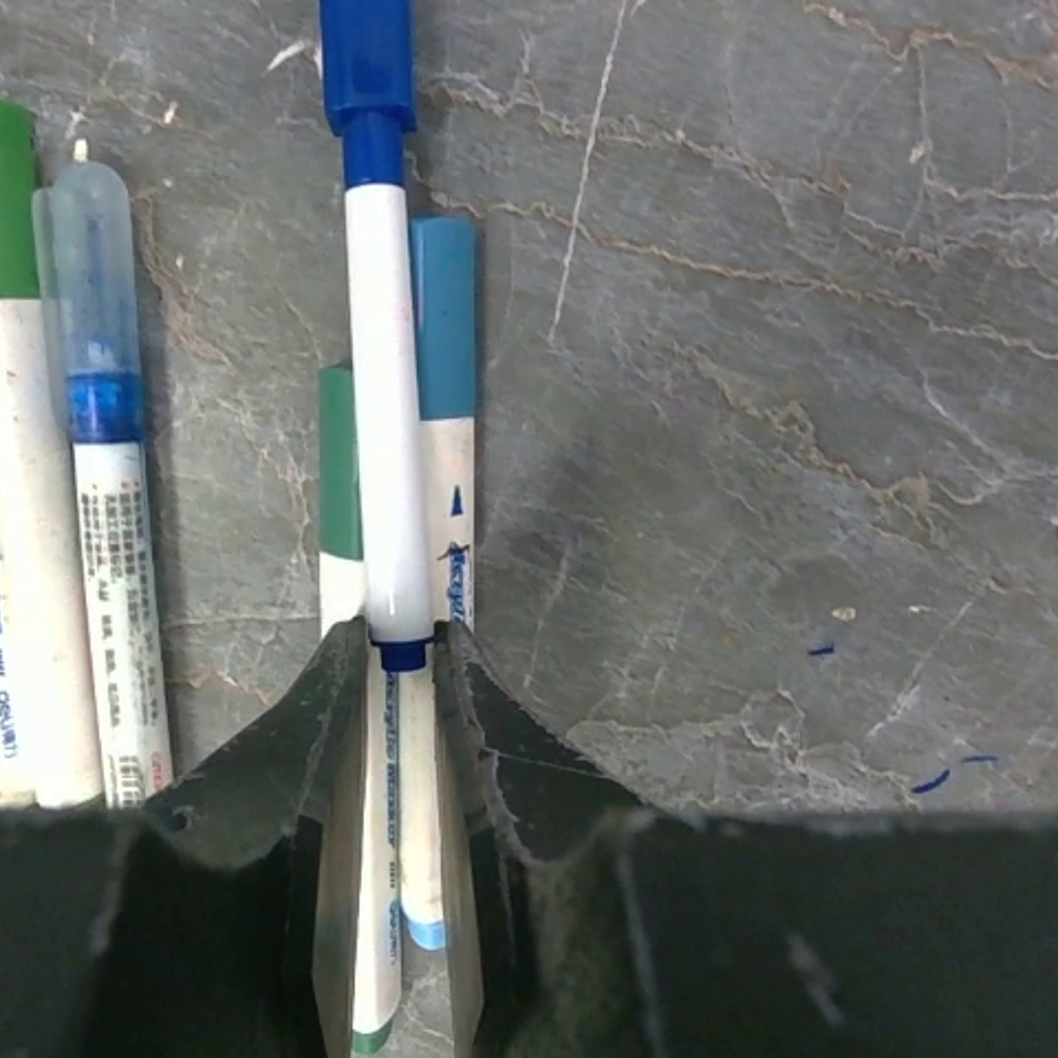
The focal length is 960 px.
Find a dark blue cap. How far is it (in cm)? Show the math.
Position in the image: (360, 111)
Edges: (324, 94), (412, 89)
Size in the image = √((412 − 324)² + (94 − 89)²) = 88 px
Physical size ≈ 1.3 cm
Depth = focal length × physical size ÷ size in the image = 960 × 1.3 ÷ 88 = 14.2 cm
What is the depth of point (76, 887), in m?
0.033
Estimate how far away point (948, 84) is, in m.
0.143
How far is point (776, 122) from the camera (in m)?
0.146
